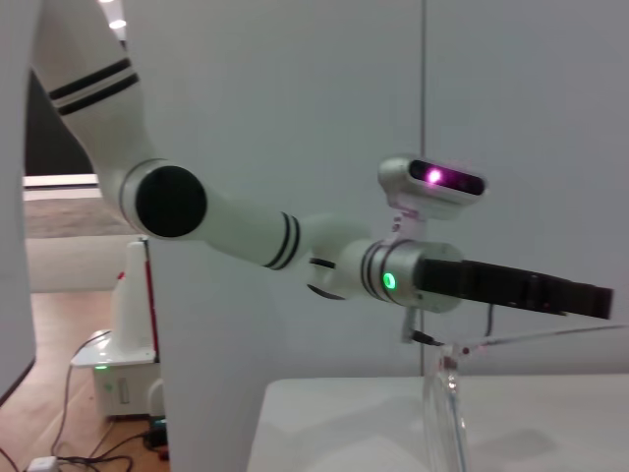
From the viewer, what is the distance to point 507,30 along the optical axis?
0.765 metres

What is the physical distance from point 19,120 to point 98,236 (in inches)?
144.29

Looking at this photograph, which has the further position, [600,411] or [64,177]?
[64,177]

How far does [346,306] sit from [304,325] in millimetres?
66

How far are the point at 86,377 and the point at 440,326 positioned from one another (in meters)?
1.804

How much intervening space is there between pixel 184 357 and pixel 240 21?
0.461 meters

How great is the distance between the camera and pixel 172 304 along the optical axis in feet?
2.719

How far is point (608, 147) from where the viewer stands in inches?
31.41

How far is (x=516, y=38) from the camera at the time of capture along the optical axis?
76.8cm

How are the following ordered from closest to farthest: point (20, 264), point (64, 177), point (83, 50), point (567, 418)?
point (20, 264) < point (83, 50) < point (567, 418) < point (64, 177)

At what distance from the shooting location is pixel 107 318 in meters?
2.788

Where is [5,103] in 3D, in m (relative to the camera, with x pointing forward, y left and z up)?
(0.321, 0.168, 0.072)

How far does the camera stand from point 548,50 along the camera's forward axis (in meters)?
0.771

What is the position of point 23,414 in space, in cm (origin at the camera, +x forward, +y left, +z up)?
(203.5, 101.0, -59.6)

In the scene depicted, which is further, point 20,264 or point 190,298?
point 190,298

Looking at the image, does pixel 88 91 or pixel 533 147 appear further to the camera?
pixel 533 147

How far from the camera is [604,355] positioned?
2.818 ft

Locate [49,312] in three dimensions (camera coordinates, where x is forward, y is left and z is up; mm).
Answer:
(2848, 1288, -350)

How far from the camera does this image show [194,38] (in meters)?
0.758

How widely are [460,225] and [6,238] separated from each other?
61.5 cm

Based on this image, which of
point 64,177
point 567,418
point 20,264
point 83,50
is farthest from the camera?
point 64,177

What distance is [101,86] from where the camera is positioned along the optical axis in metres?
0.433

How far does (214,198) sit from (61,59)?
153 millimetres
